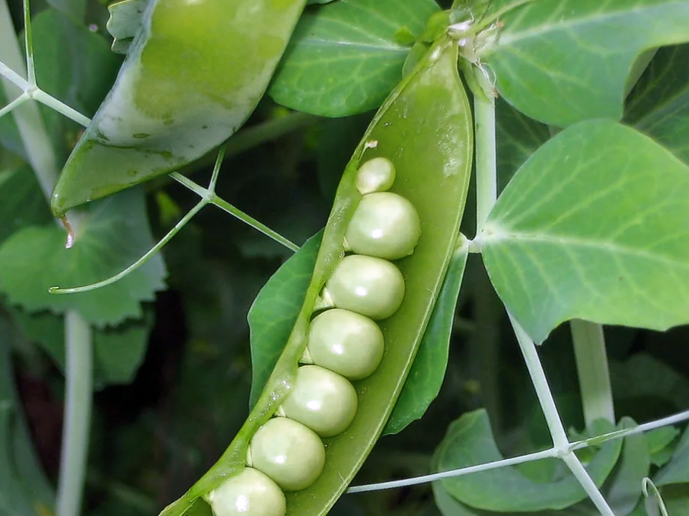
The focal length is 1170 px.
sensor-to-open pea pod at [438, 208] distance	5.9 inches.
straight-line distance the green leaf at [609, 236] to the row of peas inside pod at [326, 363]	1.5 inches.
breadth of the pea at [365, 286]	0.4 inches.
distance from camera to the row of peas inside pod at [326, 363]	5.9 inches.
